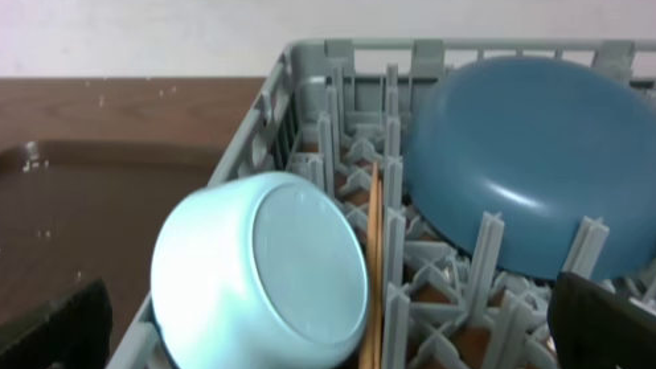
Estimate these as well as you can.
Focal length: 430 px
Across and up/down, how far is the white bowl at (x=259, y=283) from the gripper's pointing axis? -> Left 1.2 inches and down 2.0 inches.
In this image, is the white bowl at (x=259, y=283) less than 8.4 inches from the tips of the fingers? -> Yes.
